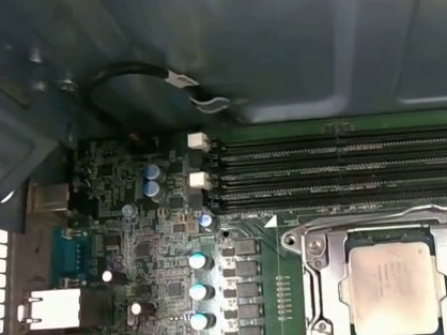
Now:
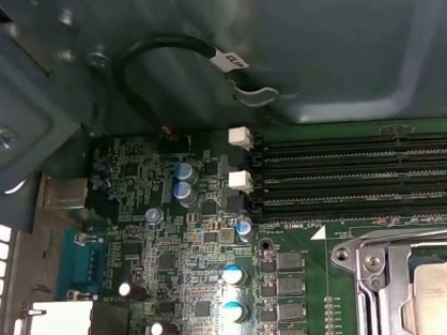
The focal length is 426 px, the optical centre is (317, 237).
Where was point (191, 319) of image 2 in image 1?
[166, 298]
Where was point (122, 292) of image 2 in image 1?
[105, 279]
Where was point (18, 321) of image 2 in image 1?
[20, 307]
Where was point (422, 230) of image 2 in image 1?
[358, 217]
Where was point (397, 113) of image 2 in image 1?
[337, 113]
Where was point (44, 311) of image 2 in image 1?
[41, 298]
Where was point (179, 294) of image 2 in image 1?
[154, 278]
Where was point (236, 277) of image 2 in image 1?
[201, 262]
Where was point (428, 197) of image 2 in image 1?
[364, 188]
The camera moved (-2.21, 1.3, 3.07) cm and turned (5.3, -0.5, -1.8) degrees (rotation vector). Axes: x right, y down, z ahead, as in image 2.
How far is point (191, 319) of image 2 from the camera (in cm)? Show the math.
In image 1: (166, 298)
Lens distortion: small
Without the rotation = (166, 298) rotated by (-5.3, 0.5, 1.8) degrees = (165, 334)
Parallax in x = 165 − 191 = -26 px
Pixels from centre = 165 − 317 = -152 px
Depth = (focal length × move right − pixels from centre × move ahead) / parallax = (426 × (-2.21) − (-152) × 3.07) / (-26) = (-941.46 − (-466.64)) / (-26) = -474.82 / (-26) = 18.3 cm
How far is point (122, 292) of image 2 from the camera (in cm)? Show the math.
In image 1: (105, 279)
Lens distortion: small
Without the rotation = (105, 279) rotated by (-5.3, 0.5, 1.8) degrees = (105, 312)
Parallax in y = 312 − 292 = 20 px
Pixels from centre = 312 − 237 = 75 px
Depth = (focal length × move down − pixels from centre × move ahead) / parallax = (426 × 1.3 − 75 × 3.07) / 20 = (553.8 − 230.25) / 20 = 323.55 / 20 = 16.2 cm
